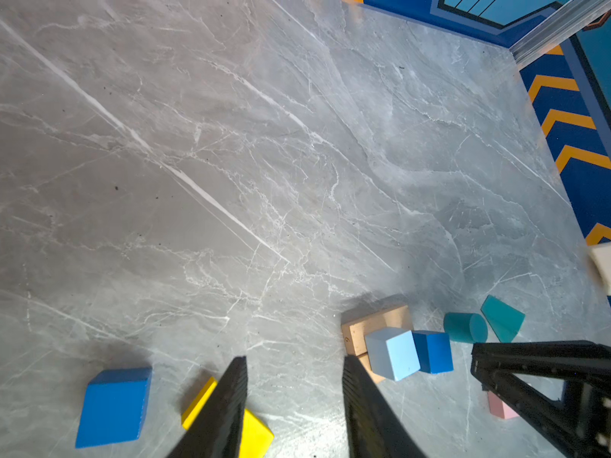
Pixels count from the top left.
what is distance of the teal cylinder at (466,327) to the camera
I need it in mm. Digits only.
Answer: 283
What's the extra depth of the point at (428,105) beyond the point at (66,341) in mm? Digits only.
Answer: 230
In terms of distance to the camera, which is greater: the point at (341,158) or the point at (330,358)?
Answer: point at (341,158)
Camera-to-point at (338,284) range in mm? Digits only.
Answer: 257
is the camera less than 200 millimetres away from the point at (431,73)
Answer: no
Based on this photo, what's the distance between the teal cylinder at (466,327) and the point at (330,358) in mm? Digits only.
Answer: 157
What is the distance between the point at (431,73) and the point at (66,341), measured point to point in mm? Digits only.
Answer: 532
